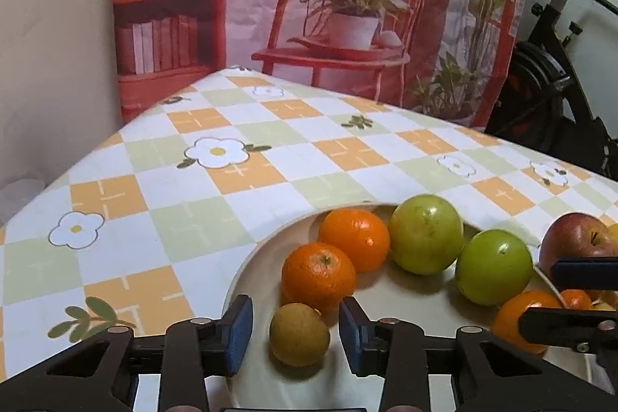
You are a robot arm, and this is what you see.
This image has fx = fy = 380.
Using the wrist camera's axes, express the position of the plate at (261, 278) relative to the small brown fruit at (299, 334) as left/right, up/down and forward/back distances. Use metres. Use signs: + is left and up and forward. (0.019, 0.019, 0.032)
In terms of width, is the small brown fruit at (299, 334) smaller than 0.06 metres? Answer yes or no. Yes.
